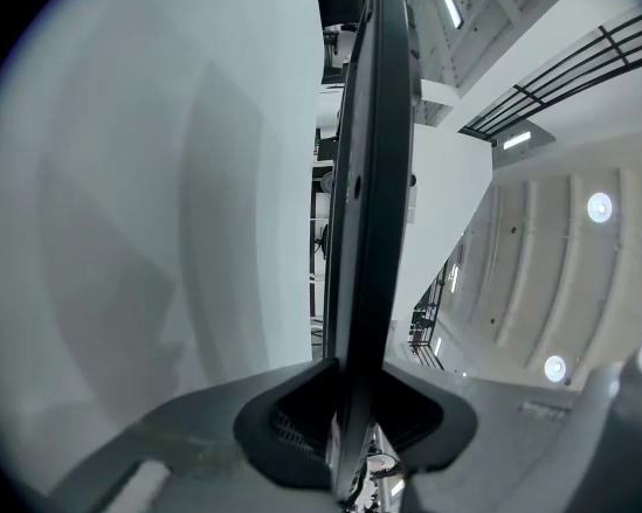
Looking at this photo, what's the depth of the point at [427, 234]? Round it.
281 cm.
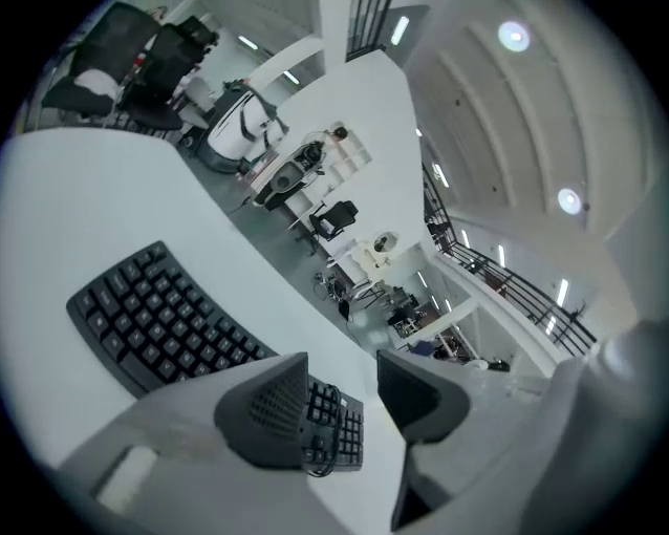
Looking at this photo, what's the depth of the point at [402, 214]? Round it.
295 cm.
